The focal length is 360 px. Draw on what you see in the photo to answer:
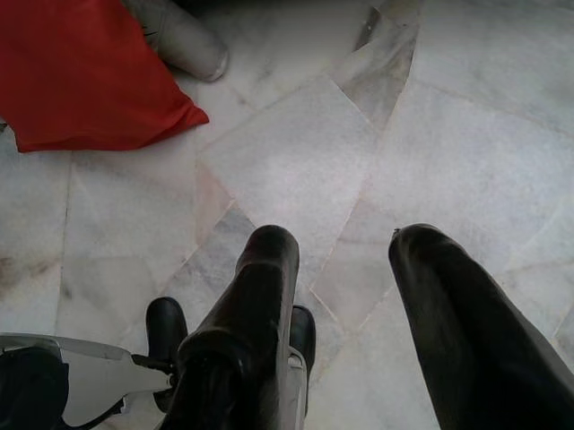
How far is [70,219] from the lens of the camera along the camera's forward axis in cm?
72.2

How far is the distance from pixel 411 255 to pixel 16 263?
2.817 ft

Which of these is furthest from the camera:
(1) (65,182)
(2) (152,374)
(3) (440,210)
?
(1) (65,182)

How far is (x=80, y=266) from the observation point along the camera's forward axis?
703mm

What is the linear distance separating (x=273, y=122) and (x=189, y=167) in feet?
0.615

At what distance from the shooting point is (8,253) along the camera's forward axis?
0.728 m

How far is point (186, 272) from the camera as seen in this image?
0.673 meters

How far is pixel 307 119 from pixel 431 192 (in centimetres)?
26.7

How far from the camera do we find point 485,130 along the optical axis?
65.4cm

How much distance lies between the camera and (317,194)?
0.667 meters

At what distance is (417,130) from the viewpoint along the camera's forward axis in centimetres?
66.7

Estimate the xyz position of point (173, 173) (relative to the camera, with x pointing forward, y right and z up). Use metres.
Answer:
(0.709, -0.221, 0.072)

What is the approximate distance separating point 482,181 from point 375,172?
0.189 meters

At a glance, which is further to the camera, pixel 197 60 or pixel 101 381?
pixel 197 60

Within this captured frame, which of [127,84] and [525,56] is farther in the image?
[525,56]

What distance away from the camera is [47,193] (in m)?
0.738

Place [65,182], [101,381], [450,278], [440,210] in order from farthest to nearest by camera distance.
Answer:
[65,182] → [440,210] → [101,381] → [450,278]

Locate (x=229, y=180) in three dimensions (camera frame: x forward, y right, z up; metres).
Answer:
(0.693, -0.109, 0.056)

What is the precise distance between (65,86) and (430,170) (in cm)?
60.0

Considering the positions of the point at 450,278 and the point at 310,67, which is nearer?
the point at 450,278

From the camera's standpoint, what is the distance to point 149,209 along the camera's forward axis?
2.307 feet

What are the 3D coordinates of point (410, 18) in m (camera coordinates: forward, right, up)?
(0.706, 0.245, 0.377)

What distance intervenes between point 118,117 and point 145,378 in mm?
397
